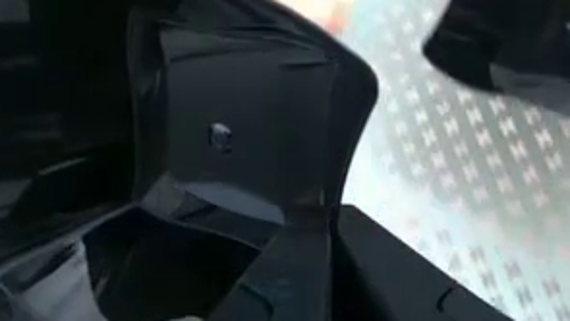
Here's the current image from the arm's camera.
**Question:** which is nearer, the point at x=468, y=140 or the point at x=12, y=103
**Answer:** The point at x=12, y=103.

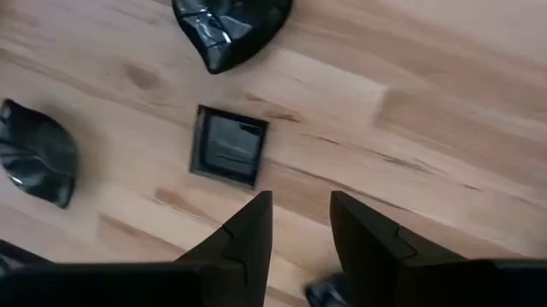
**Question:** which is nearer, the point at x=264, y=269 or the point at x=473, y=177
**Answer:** The point at x=264, y=269.

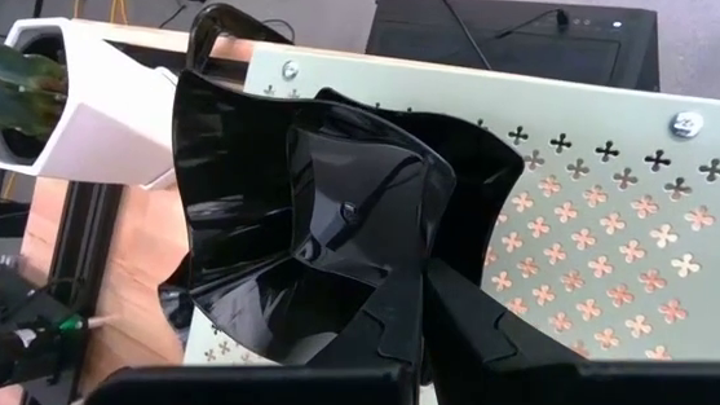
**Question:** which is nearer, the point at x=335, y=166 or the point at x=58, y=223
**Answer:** The point at x=335, y=166.

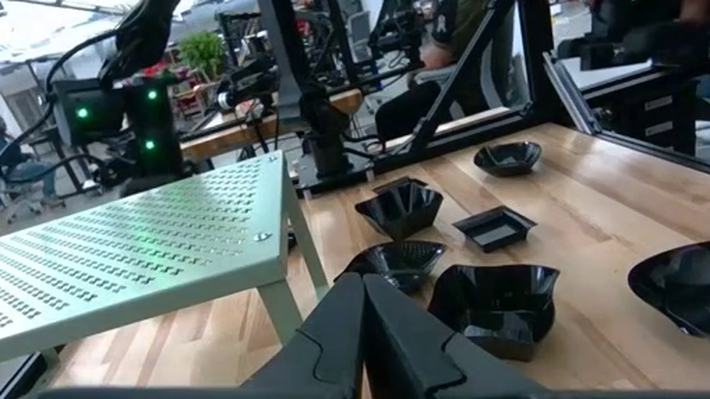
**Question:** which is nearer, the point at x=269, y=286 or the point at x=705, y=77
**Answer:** The point at x=269, y=286.

